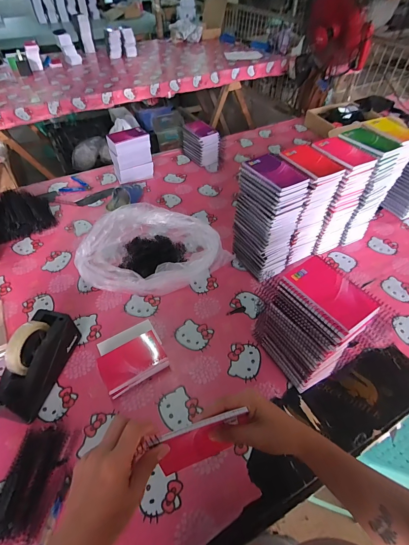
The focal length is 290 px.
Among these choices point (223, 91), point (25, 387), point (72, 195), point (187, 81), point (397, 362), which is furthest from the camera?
point (223, 91)

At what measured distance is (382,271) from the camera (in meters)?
0.835

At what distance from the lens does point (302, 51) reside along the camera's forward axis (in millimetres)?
2194

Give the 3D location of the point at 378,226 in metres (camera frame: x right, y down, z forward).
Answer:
(0.574, -0.152, 0.964)

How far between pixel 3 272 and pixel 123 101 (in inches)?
65.65

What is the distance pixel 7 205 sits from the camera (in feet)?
3.115

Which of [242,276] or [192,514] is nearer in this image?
[192,514]

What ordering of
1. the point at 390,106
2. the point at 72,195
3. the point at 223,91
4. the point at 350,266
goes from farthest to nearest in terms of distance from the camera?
the point at 223,91 > the point at 390,106 > the point at 72,195 > the point at 350,266

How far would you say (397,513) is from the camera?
1.146ft

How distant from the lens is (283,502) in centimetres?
50.7

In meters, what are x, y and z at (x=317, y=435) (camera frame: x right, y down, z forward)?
(0.144, 0.208, 0.371)

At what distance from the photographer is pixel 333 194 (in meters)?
0.709

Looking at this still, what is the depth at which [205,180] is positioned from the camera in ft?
3.822

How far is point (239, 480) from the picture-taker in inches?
20.35

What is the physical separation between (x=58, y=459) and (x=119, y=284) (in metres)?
0.393

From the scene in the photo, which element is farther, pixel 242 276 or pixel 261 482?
pixel 242 276

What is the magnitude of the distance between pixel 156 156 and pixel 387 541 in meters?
1.323

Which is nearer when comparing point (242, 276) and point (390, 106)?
point (242, 276)

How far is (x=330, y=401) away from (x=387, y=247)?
546 mm

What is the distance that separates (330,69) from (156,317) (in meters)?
2.283

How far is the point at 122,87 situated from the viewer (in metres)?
2.003

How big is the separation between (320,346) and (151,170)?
963 mm

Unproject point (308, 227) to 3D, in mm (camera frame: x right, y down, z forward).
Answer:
(275, -119, 769)
